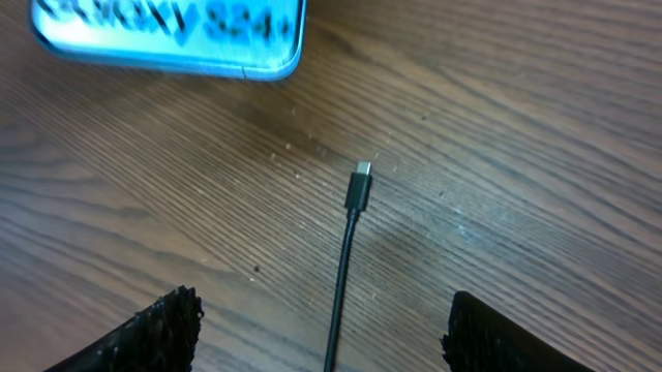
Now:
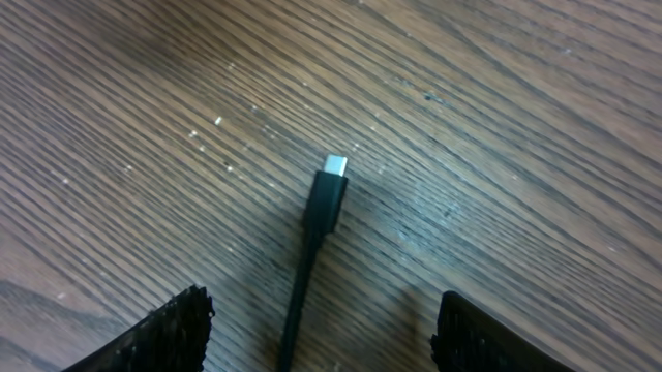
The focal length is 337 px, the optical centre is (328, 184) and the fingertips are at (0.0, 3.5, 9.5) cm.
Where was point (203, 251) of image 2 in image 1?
[283, 228]
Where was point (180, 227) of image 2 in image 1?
[269, 215]
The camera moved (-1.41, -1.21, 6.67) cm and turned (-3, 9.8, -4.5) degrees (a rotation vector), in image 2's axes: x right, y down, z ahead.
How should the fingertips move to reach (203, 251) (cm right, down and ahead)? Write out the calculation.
Same point in image 1: (283, 228)
Lens distortion: small
With the camera's turn undone = (283, 228) rotated by (3, -9.8, 4.5) degrees = (220, 205)
Disparity in y = 205 - 251 = -46 px
Pixels from centre = 205 - 184 = 21 px
Depth = (focal length × move down - pixels from centre × move ahead) / disparity = (337 × (-1.21) - 21 × 6.67) / (-46) = (-407.77 - 140.07) / (-46) = -547.84 / (-46) = 11.9 cm
Right of the camera = (x - centre x) × depth / focal length = (203 - 328) × 11.9 / 337 = -4.4 cm
Down from the camera = (y - centre y) × depth / focal length = (251 - 184) × 11.9 / 337 = 2.4 cm
Offset = (right, down, depth) - fingertips = (-4.4, 2.4, 11.9) - (0.0, 3.5, 9.5) = (-4.4, -1.1, 2.4) cm
Between the fingers? no
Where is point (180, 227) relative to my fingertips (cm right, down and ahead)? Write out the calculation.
Same point in image 1: (269, 215)
Lens distortion: small
With the camera's turn undone = (269, 215) rotated by (3, -9.8, 4.5) degrees = (206, 191)
Disparity in y = 191 - 227 = -36 px
Pixels from centre = 191 - 184 = 7 px
Depth = (focal length × move down - pixels from centre × move ahead) / disparity = (337 × (-1.21) - 7 × 6.67) / (-36) = (-407.77 - 46.69) / (-36) = -454.46 / (-36) = 12.6 cm
Right of the camera = (x - centre x) × depth / focal length = (180 - 328) × 12.6 / 337 = -5.5 cm
Down from the camera = (y - centre y) × depth / focal length = (227 - 184) × 12.6 / 337 = 1.6 cm
Offset = (right, down, depth) - fingertips = (-5.5, 1.6, 12.6) - (0.0, 3.5, 9.5) = (-5.5, -1.9, 3.1) cm
Between the fingers? no
